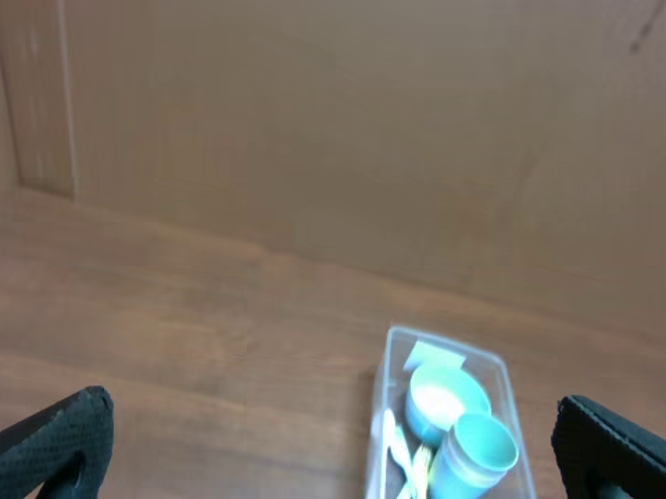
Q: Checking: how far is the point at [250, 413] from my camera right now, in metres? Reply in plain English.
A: Approximately 0.607 metres.
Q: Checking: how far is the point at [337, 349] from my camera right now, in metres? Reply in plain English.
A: Approximately 0.742 metres.
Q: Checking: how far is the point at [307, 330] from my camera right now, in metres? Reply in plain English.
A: Approximately 0.758 metres.
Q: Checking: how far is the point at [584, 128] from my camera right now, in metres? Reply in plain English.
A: Approximately 0.744 metres.
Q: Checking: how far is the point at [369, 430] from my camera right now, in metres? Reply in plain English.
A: Approximately 0.636 metres.
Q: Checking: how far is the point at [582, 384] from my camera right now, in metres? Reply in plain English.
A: Approximately 0.830 metres.
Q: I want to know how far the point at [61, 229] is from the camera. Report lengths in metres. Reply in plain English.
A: 0.795 metres.
